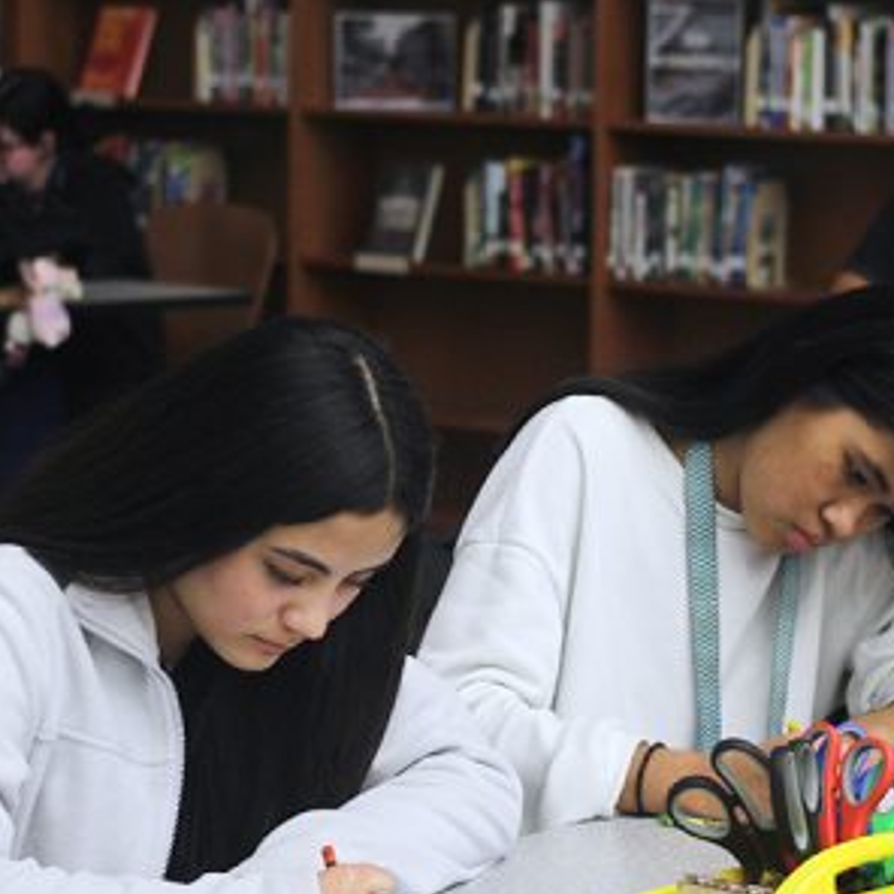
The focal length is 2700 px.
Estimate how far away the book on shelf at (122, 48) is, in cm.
753.9
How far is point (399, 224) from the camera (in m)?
7.188
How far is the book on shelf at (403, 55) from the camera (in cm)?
704.3
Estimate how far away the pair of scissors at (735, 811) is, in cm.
182.8
